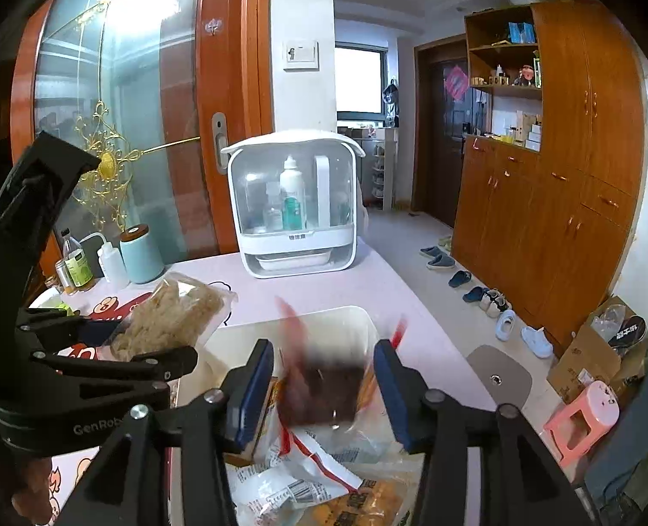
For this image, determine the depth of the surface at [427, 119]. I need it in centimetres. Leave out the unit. 265.0
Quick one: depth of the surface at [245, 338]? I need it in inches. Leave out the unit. 13.1
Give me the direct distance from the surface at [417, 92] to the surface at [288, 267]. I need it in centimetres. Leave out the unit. 301.7
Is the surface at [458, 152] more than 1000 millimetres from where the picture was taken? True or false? true
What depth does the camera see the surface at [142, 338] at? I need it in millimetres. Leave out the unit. 138
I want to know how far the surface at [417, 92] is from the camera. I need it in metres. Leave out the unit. 2.468
